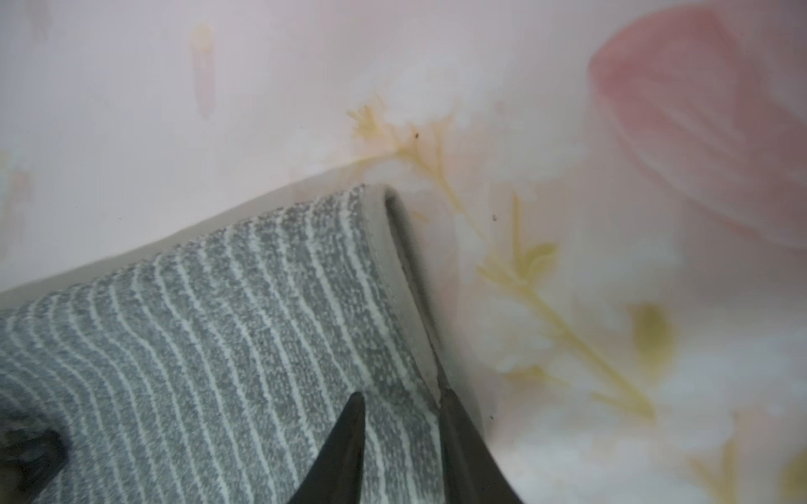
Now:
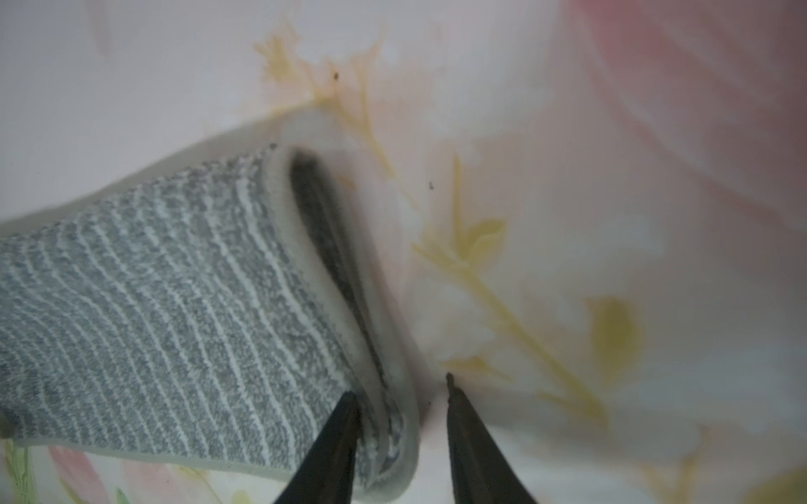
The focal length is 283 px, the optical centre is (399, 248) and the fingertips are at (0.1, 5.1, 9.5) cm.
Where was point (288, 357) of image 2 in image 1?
[363, 372]
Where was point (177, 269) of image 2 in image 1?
[253, 300]
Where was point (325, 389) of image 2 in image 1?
[396, 404]
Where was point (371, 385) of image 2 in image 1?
[441, 398]
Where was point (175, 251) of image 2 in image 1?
[258, 282]
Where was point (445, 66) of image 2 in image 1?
[507, 130]
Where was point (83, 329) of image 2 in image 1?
[127, 378]
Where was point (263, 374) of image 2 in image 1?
[328, 400]
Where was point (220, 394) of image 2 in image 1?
[277, 429]
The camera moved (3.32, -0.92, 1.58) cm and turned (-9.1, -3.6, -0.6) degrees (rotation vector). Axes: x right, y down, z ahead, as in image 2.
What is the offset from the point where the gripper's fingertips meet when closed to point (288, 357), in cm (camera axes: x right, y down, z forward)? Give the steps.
In image 1: (363, 372)
Lens distortion: small
Without the rotation = (363, 372) rotated by (9.1, 3.6, 0.6) degrees = (381, 321)
Disparity in x = 381 − 288 = 93 px
Pixels from centre = 381 − 399 = -18 px
Depth = (focal length × move right − pixels from centre × move ahead) / disparity = (283 × 3.32 − (-18) × 1.58) / 93 = (939.56 − (-28.44)) / 93 = 968 / 93 = 10.4 cm
Right of the camera ≈ -4.1 cm
Down from the camera ≈ 3.7 cm
From the fingertips = (right, down, depth) − fingertips = (-4.1, 3.7, 10.4) − (0.1, 5.1, 9.5) = (-4.2, -1.4, 0.9) cm
Is that point where the fingertips would close? maybe
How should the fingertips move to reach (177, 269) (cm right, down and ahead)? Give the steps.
In image 1: (253, 300)
Lens distortion: small
Without the rotation = (253, 300) rotated by (9.1, 3.6, 0.6) degrees = (277, 252)
Disparity in x = 277 − 177 = 100 px
Pixels from centre = 277 − 399 = -122 px
Depth = (focal length × move right − pixels from centre × move ahead) / disparity = (283 × 3.32 − (-122) × 1.58) / 100 = (939.56 − (-192.76)) / 100 = 1132.32 / 100 = 11.3 cm
Right of the camera = (x − centre x) × depth / focal length = (177 − 399) × 11.3 / 283 = -8.9 cm
Down from the camera = (y − centre y) × depth / focal length = (269 − 248) × 11.3 / 283 = 0.8 cm
From the fingertips = (right, down, depth) − fingertips = (-8.9, 0.8, 11.3) − (0.1, 5.1, 9.5) = (-9.0, -4.3, 1.8) cm
Is that point where the fingertips would close? no
